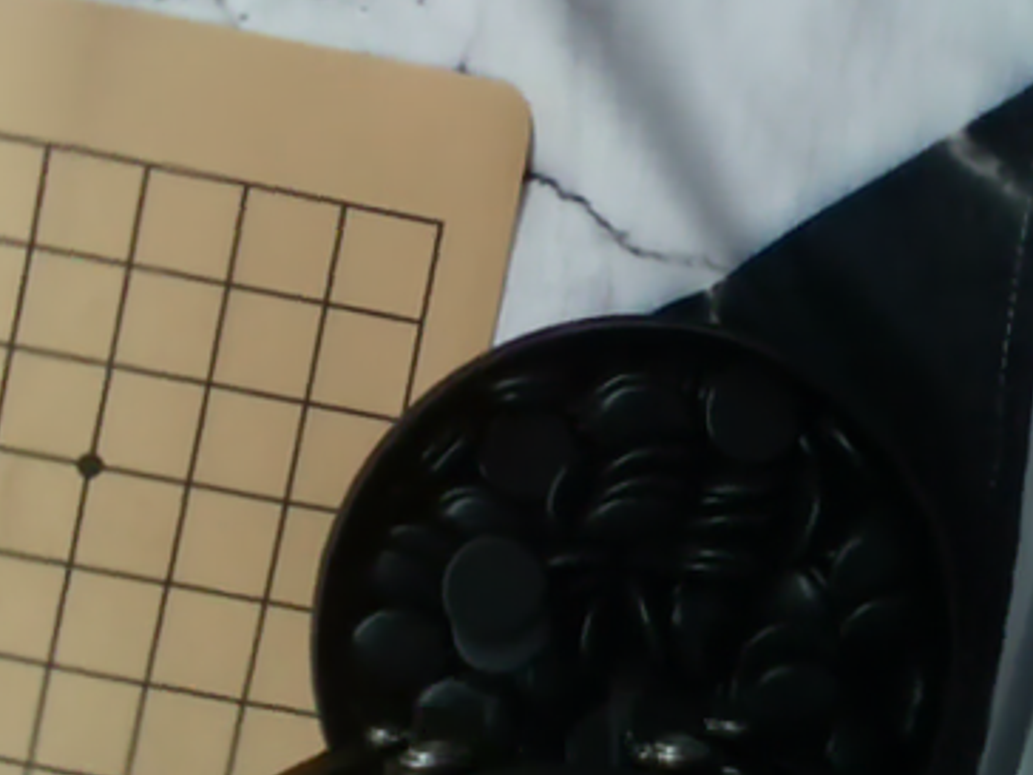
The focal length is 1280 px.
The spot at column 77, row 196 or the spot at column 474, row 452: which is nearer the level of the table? the spot at column 77, row 196
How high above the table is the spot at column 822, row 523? 3.9 cm
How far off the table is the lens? 29.8 cm
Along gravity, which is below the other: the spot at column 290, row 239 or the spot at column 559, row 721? the spot at column 290, row 239
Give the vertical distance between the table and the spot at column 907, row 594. 4.2 cm
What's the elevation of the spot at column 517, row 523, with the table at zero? 3.8 cm
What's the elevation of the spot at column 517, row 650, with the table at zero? 3.8 cm
